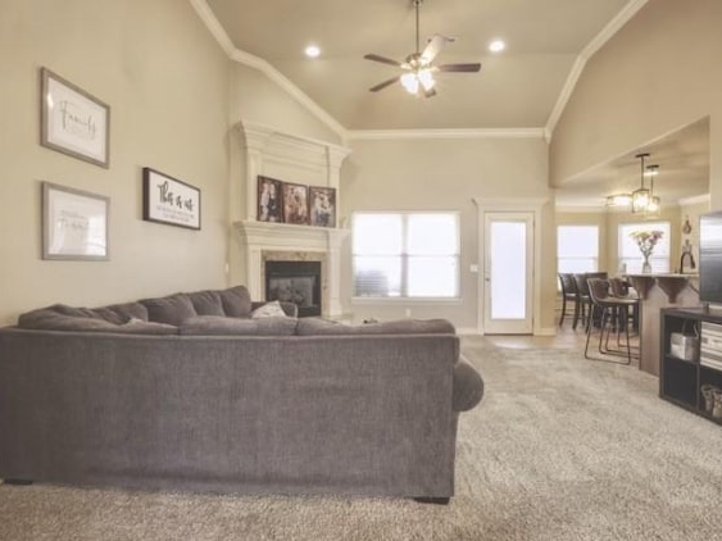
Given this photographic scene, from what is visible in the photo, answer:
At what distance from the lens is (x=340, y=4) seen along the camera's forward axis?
436 centimetres

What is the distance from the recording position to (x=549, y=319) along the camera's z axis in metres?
6.84

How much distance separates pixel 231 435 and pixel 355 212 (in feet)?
17.0

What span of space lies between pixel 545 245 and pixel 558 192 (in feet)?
3.84

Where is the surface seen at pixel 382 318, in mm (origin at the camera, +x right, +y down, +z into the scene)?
(347, 772, 6803)

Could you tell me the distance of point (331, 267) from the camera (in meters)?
6.16

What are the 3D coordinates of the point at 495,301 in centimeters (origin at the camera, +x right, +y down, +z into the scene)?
(218, 51, 691)

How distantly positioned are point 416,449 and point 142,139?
3073mm

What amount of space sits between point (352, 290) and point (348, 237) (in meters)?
0.85

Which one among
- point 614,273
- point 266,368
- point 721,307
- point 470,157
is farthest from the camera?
point 614,273

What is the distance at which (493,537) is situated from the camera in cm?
173

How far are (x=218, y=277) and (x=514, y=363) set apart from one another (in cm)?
354

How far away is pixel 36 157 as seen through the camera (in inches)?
89.6

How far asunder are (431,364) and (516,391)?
219 cm

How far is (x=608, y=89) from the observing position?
16.6 ft

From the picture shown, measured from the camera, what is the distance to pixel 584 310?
26.6 ft

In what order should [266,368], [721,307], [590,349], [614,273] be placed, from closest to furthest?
[266,368] < [721,307] < [590,349] < [614,273]

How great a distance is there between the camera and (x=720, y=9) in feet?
11.3

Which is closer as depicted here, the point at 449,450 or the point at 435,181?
the point at 449,450

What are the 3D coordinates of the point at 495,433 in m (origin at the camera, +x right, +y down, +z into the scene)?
(0.89, 1.08, 2.81)

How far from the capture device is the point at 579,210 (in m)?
9.86

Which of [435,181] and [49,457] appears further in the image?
[435,181]

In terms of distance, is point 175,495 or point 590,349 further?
point 590,349
